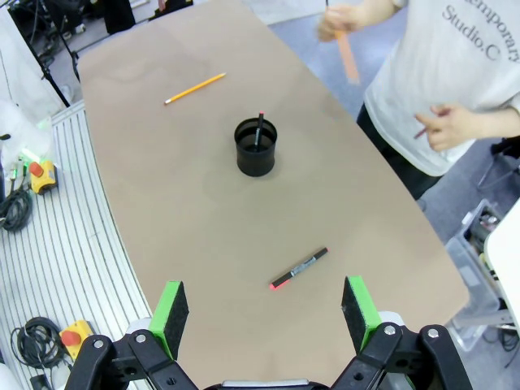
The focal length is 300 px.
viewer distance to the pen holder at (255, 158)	56.0 cm.
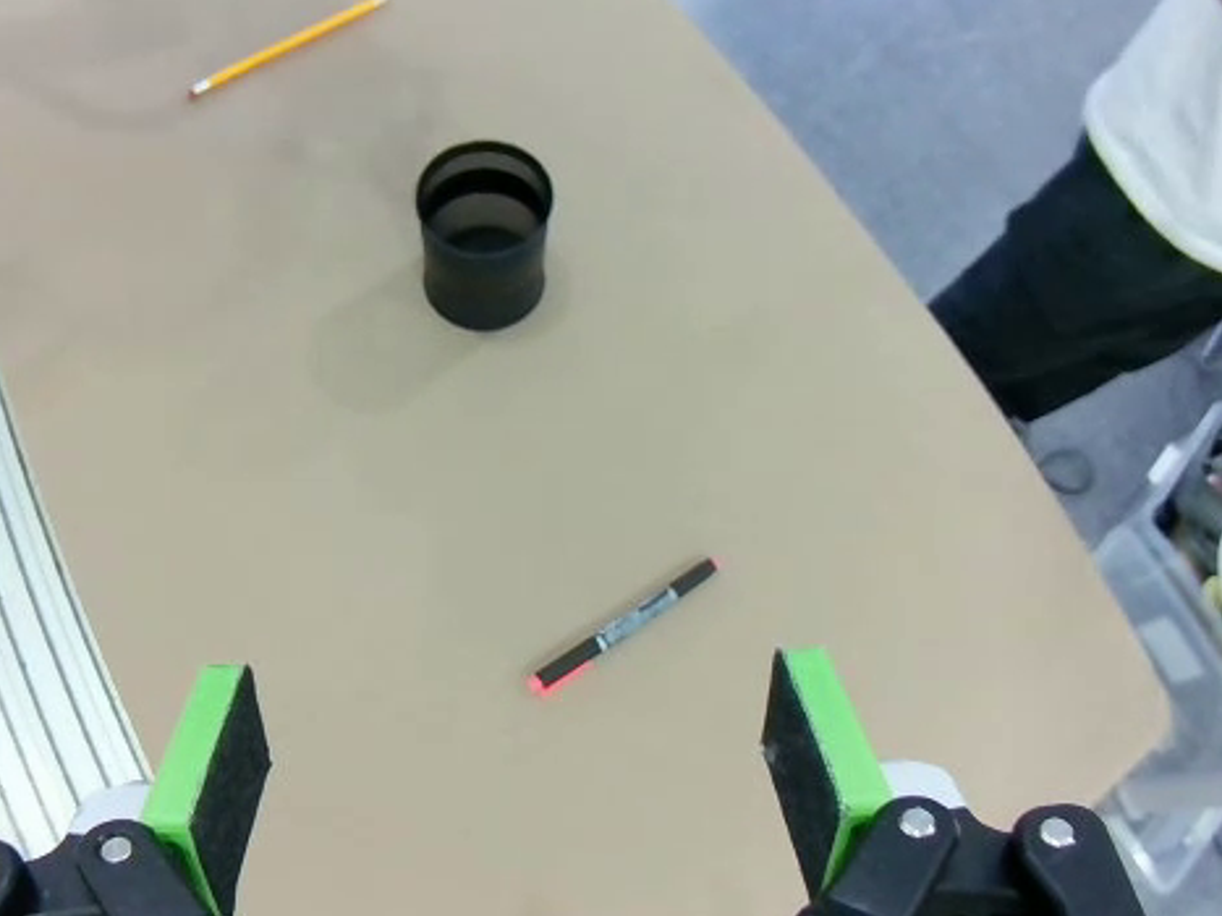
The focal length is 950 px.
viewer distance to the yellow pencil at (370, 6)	73.2 cm.
